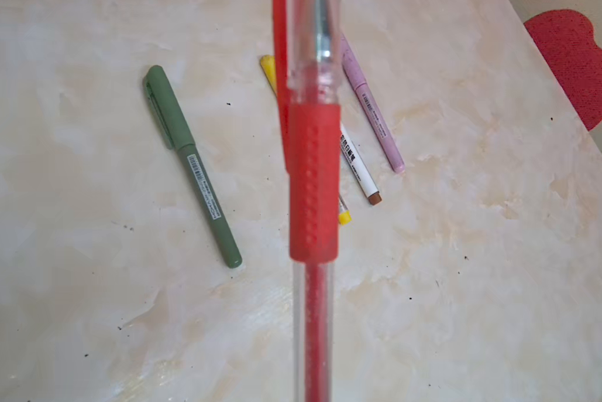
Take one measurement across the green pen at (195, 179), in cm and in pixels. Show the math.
Physical size ~ 13.7 cm
Edges: (149, 69), (233, 268)
Apparent size = sqrt((233 - 149)**2 + (268 - 69)**2) = 216 px
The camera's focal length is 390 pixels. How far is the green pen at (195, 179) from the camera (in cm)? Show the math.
Depth = focal length * physical size / apparent size = 390 * 13.7 / 216 = 24.7 cm
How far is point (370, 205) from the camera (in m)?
0.322
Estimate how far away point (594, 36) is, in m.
0.558
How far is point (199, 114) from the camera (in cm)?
28.1
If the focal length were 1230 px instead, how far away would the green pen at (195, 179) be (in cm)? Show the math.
Depth = focal length * physical size / apparent size = 1230 * 13.7 / 216 = 78.0 cm
